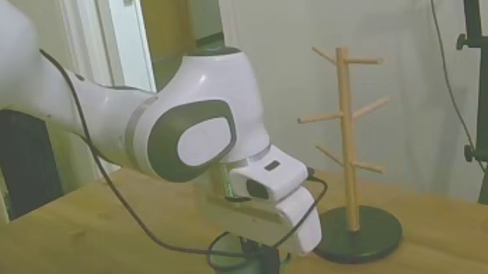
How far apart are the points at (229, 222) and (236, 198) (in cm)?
6.6
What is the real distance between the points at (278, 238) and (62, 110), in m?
0.294
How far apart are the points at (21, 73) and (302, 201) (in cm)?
33.9
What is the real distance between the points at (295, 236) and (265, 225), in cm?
4.8
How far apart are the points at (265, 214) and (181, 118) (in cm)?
18.1
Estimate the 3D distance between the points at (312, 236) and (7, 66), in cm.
38.4
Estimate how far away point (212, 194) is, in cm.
73.7
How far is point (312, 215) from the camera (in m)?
0.648
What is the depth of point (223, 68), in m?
0.622
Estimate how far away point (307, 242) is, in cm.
64.0
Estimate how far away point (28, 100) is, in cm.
56.8
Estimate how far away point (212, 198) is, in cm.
74.0
